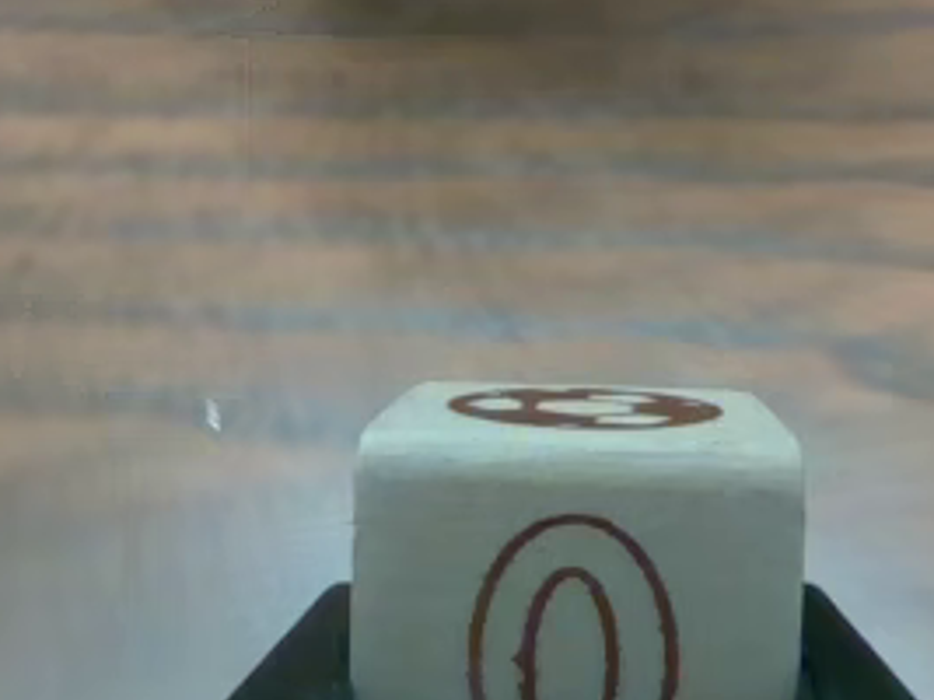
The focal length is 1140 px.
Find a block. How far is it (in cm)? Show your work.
Pixel: (575, 509)
Opposite edges: (355, 621), (799, 633)
Size in the image = sqrt((799 - 355)**2 + (633 - 621)**2) = 444 px
Actual size ~ 3.1 cm
Distance from the camera = focal length * actual size / size in the image = 1140 * 3.1 / 444 = 8.0 cm
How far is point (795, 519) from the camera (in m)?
0.08
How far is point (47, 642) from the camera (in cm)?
18.7
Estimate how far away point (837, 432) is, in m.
0.19
